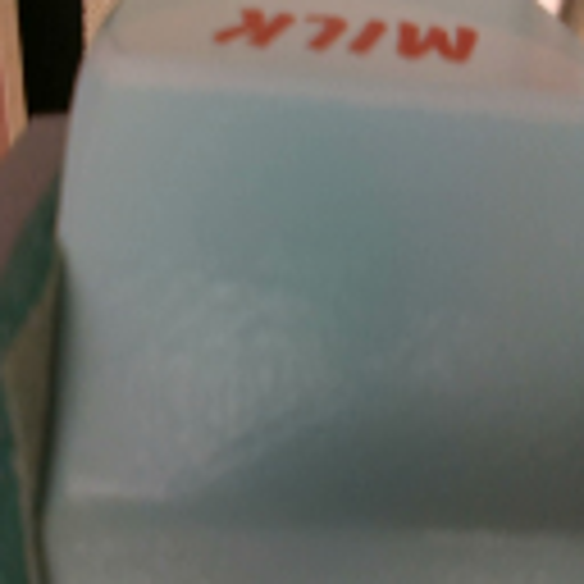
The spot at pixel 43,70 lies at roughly 18 cm from the camera.
